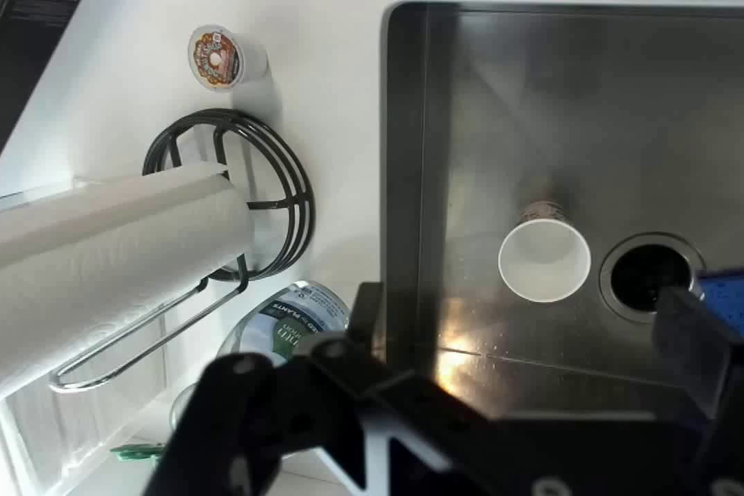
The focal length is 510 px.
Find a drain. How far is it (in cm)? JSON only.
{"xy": [647, 276], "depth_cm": 60.1}
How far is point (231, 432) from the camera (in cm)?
8.8
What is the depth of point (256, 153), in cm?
46.6
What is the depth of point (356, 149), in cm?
44.3
